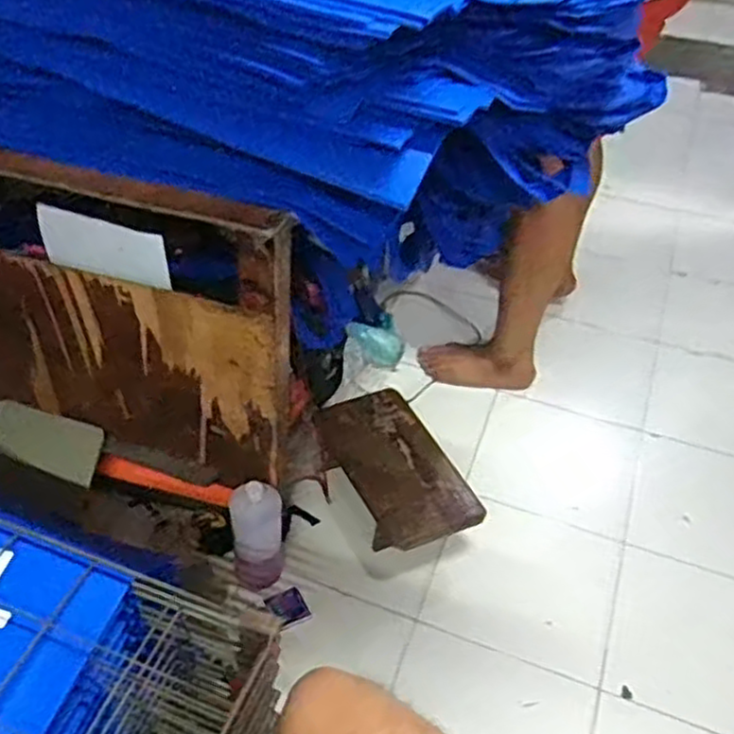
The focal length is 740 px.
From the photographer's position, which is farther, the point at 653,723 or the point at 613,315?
the point at 613,315

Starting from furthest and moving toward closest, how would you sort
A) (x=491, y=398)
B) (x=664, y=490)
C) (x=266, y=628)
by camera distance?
(x=491, y=398) > (x=664, y=490) > (x=266, y=628)

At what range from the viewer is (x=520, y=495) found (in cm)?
151.0

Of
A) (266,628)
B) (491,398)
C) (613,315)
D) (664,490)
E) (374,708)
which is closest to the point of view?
(374,708)

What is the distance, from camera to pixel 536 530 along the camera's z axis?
1.38m

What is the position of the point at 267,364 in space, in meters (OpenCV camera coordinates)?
(-0.137, 0.000, 1.001)

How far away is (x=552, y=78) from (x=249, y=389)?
568 millimetres

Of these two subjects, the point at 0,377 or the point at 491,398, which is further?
the point at 491,398

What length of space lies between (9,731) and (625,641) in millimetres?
976

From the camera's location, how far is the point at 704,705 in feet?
3.83

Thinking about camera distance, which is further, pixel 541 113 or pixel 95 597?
pixel 95 597

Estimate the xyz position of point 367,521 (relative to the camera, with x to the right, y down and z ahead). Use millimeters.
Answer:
(-1, 280, 1310)

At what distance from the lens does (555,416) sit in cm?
162.1

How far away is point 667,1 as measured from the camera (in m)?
1.27

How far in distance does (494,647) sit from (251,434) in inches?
20.93

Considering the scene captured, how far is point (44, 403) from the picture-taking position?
48.05 inches

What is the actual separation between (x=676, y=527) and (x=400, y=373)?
2.015 feet

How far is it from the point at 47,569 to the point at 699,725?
0.99 meters

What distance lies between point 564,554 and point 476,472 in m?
0.27

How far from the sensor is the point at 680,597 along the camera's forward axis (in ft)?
4.38

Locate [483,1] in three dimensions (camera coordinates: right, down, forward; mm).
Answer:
(86, -279, 632)

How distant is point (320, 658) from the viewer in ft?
3.80

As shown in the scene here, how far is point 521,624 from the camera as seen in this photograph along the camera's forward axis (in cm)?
122.6
